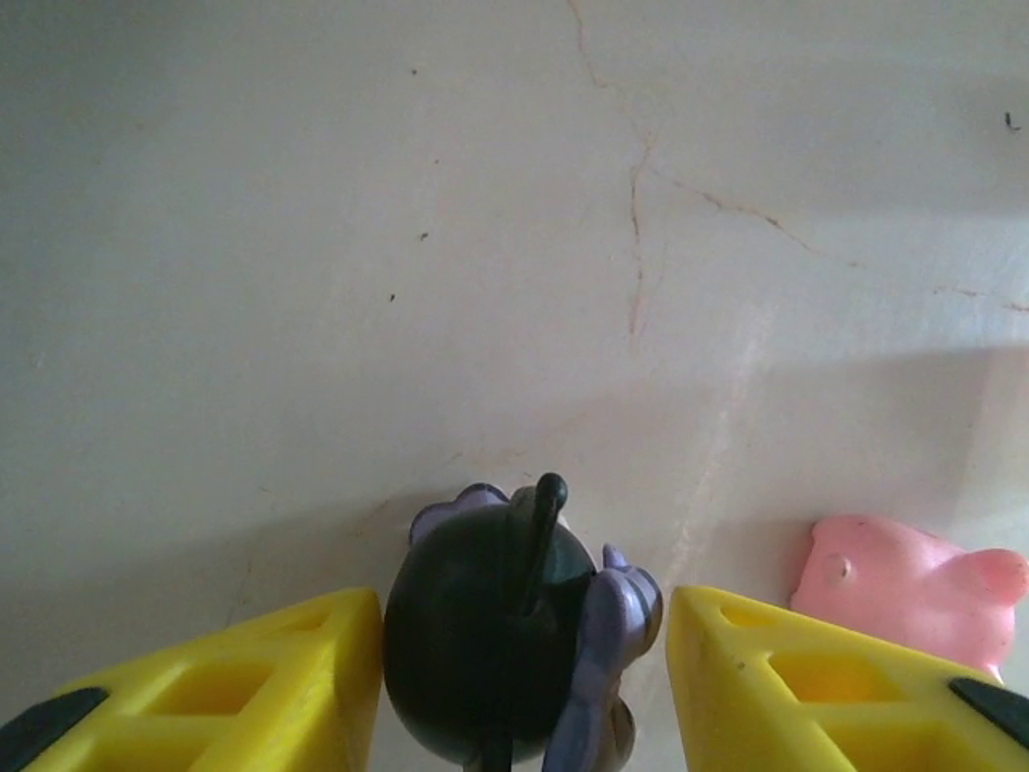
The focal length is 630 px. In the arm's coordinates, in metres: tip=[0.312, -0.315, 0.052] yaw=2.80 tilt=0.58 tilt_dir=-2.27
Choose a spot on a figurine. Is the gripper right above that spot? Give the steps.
Figurine: at (512, 639)
Where the gripper would land: (525, 620)
Offset right in the picture ≈ -0.005 m
Offset up in the picture ≈ 0.002 m
Picture right, in the arm's axes = (cos(yaw), sin(yaw)) = (cos(2.80), sin(2.80)) = (-0.942, 0.335)
Picture up, in the arm's axes = (-sin(yaw), cos(yaw)) = (-0.335, -0.942)
Move = offset right · picture right + offset up · picture up = -0.005 · (-0.942, 0.335) + 0.002 · (-0.335, -0.942) = (0.004, -0.004) m
New position = tip + move = (0.312, -0.315) + (0.004, -0.004) = (0.316, -0.319) m
Distance to move = √(0.004² + (-0.004)²) = 0.006 m
Lined up (within 0.02 m)? 0.006 < 0.02, so yes
